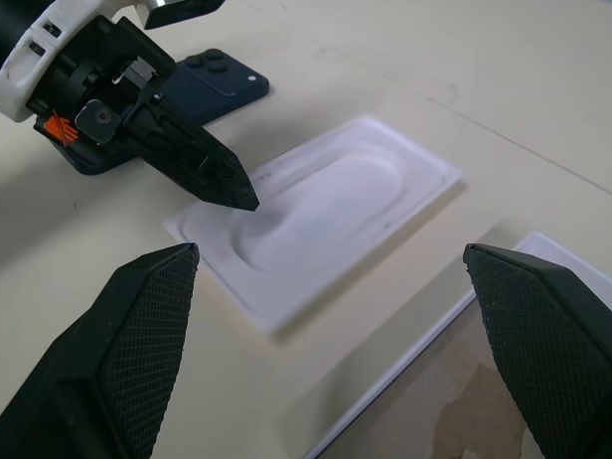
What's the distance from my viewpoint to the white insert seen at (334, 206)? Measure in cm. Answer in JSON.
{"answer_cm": 23.5}
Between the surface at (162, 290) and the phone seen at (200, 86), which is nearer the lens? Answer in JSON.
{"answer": "surface at (162, 290)"}
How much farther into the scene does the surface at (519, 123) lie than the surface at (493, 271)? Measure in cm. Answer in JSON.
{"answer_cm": 21.1}
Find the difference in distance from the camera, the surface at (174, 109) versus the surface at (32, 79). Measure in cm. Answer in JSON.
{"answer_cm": 3.9}
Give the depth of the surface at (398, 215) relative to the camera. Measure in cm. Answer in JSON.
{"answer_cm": 23.3}
